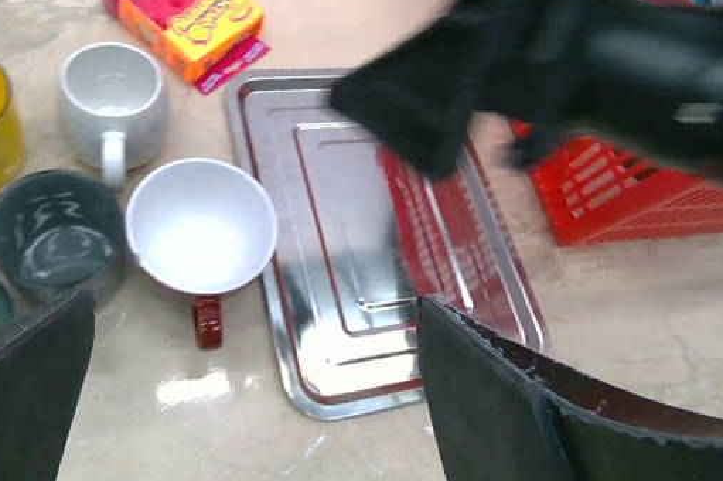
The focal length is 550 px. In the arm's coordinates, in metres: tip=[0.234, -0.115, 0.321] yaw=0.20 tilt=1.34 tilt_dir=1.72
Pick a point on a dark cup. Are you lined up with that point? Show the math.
Dark cup: at (55, 221)
Where the gripper would land if lowered straight down: (188, 438)
Error right in the image ~ -0.116 m
Error up in the image ~ 0.150 m
Image right, in the arm's axes = (cos(yaw), sin(yaw)) = (cos(0.20), sin(0.20)) = (0.980, 0.199)
Image up, in the arm's axes = (-sin(yaw), cos(yaw)) = (-0.199, 0.980)
Move = error right * image right + error up * image up = -0.116 * (0.980, 0.199) + 0.150 * (-0.199, 0.980) = (-0.144, 0.124) m
New position = tip + move = (0.234, -0.115) + (-0.144, 0.124) = (0.090, 0.009) m
Distance to move = sqrt((-0.144)**2 + 0.124**2) = 0.190 m
Lined up (within 0.02 m)? 0.190 >= 0.02, so no
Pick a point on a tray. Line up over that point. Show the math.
Tray: at (345, 277)
Where the gripper would land if lowered straight down: (188, 438)
Error right in the image ~ 0.131 m
Error up in the image ~ 0.139 m
Image right, in the arm's axes = (cos(yaw), sin(yaw)) = (cos(0.20), sin(0.20)) = (0.980, 0.199)
Image up, in the arm's axes = (-sin(yaw), cos(yaw)) = (-0.199, 0.980)
Move = error right * image right + error up * image up = 0.131 * (0.980, 0.199) + 0.139 * (-0.199, 0.980) = (0.101, 0.162) m
New position = tip + move = (0.234, -0.115) + (0.101, 0.162) = (0.335, 0.047) m
Distance to move = sqrt(0.101**2 + 0.162**2) = 0.191 m
Lined up already (within 0.02 m)? 0.191 >= 0.02, so no
